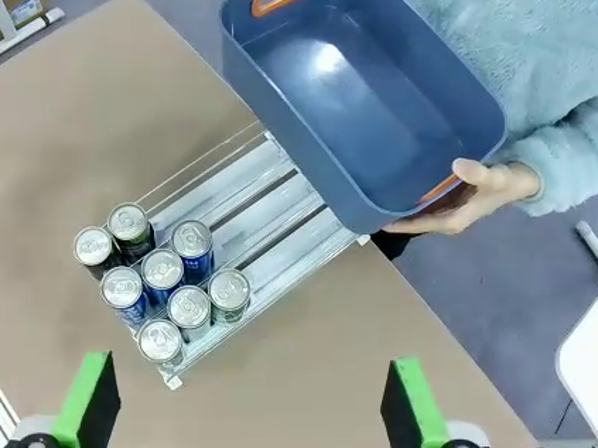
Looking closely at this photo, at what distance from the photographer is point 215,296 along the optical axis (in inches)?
23.51

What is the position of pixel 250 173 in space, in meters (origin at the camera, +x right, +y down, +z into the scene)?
(-0.076, -0.081, 0.810)

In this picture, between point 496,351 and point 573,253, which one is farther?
point 573,253

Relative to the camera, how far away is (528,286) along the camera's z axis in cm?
187.9

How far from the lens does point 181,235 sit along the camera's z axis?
2.027ft

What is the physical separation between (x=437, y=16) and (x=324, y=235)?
1.219 ft

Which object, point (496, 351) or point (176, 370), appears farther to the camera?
point (496, 351)

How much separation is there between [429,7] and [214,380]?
577mm

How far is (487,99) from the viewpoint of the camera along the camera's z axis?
525mm

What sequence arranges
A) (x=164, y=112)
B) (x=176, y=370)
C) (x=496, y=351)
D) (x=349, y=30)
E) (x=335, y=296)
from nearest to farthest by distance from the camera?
(x=349, y=30), (x=176, y=370), (x=335, y=296), (x=164, y=112), (x=496, y=351)

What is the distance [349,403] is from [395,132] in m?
0.390

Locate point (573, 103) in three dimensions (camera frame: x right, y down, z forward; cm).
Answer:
(32.4, -13.8, 52.8)

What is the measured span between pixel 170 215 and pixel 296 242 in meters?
0.198

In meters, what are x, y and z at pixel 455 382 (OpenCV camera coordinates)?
(0.251, 0.246, 0.752)

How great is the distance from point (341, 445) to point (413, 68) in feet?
1.716

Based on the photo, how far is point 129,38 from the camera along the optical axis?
2.890ft

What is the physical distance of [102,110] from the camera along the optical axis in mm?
818

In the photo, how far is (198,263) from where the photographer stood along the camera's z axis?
63.3 cm

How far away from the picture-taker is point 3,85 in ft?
2.653

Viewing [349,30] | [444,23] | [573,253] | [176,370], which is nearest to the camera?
[444,23]

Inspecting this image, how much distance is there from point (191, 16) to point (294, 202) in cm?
154.1

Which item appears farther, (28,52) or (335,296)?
(28,52)

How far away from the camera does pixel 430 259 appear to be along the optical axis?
1.843 m
